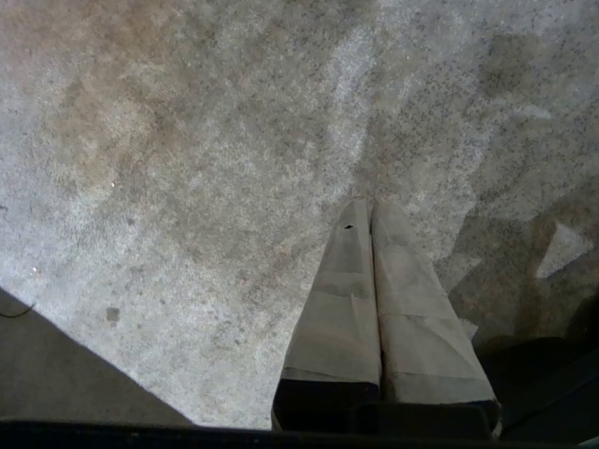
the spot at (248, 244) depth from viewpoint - 498 millimeters
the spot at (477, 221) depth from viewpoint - 457 millimeters
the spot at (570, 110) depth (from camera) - 410 millimeters
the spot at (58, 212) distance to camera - 519 millimeters
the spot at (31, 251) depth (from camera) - 542 millimeters
